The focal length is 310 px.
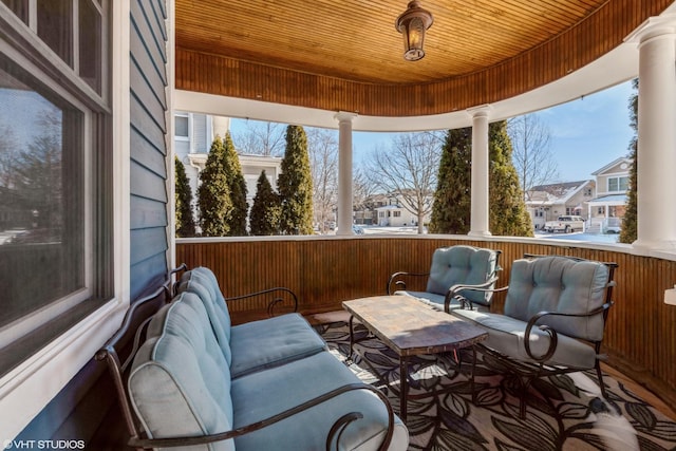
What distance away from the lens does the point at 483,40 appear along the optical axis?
11.9ft

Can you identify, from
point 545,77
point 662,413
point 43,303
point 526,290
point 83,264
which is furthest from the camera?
point 545,77

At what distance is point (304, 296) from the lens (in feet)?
14.8

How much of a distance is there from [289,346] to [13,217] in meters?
1.52

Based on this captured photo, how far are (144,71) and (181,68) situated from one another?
8.40ft

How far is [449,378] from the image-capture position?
2570mm

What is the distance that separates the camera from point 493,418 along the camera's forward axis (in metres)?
2.05

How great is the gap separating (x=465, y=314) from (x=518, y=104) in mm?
3079

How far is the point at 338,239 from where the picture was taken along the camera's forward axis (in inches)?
185

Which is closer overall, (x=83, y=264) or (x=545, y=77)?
(x=83, y=264)

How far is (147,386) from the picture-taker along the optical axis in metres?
0.87

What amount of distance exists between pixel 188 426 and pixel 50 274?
60 cm

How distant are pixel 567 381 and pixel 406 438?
78.9 inches

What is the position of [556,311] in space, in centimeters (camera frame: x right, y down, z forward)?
(176, 69, 254)

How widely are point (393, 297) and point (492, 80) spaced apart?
328 cm

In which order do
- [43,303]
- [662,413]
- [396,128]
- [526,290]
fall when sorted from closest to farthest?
[43,303]
[662,413]
[526,290]
[396,128]

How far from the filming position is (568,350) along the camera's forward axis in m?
2.18

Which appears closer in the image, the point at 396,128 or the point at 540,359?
the point at 540,359

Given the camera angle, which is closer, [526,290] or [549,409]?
[549,409]

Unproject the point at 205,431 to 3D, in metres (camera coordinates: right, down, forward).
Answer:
(-0.39, 0.61, 0.93)

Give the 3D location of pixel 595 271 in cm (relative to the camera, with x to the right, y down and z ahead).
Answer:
(197, 36, 242)

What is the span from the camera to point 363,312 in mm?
2711

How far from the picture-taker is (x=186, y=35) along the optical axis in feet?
11.5
